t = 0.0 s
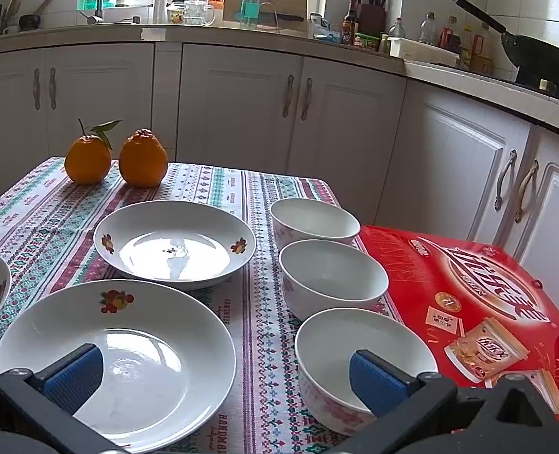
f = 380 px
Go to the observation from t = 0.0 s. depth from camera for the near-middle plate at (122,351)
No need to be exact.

0.29 metres

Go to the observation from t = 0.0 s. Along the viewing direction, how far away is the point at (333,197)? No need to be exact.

0.70 metres

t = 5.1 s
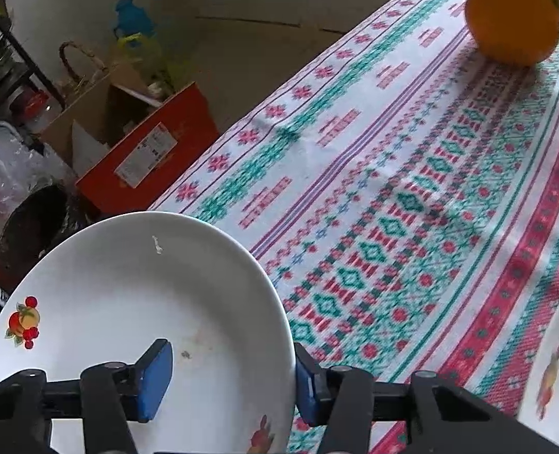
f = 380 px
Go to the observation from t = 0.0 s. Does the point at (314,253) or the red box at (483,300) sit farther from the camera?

the red box at (483,300)

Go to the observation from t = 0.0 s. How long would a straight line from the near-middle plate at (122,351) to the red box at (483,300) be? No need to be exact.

0.47 metres

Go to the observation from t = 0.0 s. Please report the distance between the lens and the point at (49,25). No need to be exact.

1.31 metres

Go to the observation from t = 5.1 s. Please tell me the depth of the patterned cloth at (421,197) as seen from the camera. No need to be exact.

0.20 metres

